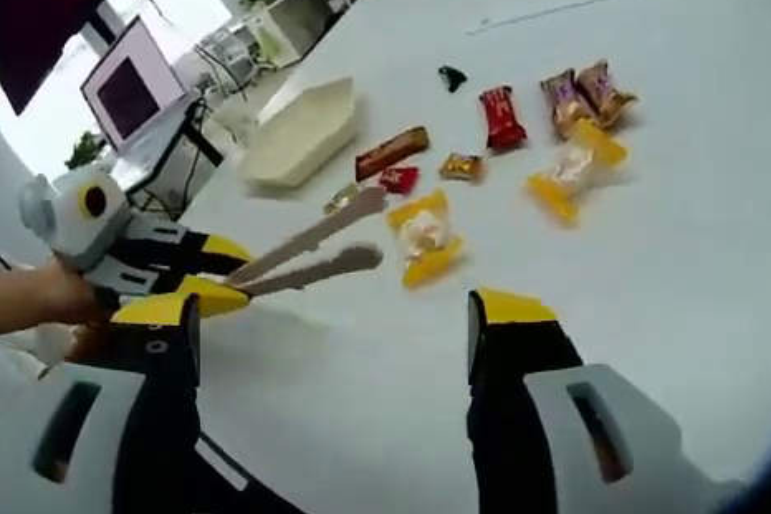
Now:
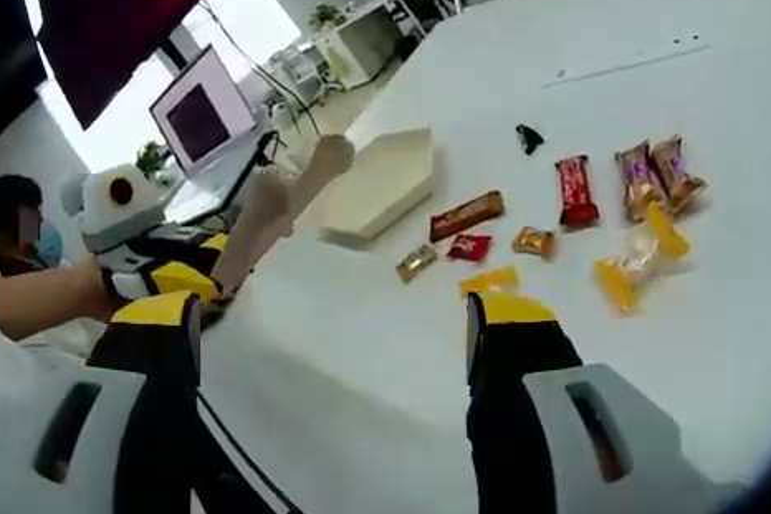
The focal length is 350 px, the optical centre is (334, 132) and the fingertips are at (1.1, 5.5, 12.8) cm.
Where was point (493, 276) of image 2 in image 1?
[422, 204]
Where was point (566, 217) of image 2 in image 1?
[493, 141]
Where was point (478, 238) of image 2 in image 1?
[405, 170]
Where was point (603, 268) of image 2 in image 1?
[535, 182]
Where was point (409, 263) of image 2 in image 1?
[336, 202]
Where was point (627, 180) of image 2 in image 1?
[554, 103]
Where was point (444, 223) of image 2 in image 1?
[369, 161]
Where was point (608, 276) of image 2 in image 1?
[541, 189]
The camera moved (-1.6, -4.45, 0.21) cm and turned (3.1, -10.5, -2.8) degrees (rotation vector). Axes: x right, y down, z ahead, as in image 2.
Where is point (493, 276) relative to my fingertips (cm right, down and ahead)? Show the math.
Same point in image 1: (422, 204)
Lens distortion: too large to triangulate
Estimated depth ≈ 25.3 cm
Right of the camera ≈ 13.3 cm
Down from the camera ≈ 12.0 cm
Offset = (right, down, depth) - fingertips = (13.3, 12.0, 25.3) - (1.1, 5.5, 12.8) = (12.2, 6.5, 12.5) cm
Would the fingertips close on that exact spot? no
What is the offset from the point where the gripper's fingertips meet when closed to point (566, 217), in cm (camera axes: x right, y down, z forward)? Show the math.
Same point in image 1: (493, 141)
Lens distortion: too large to triangulate
Estimated depth ≈ 25.0 cm
Right of the camera ≈ 20.2 cm
Down from the camera ≈ 7.4 cm
Offset = (right, down, depth) - fingertips = (20.2, 7.4, 25.0) - (1.1, 5.5, 12.8) = (19.1, 1.9, 12.2) cm
Would the fingertips close on that exact spot? no
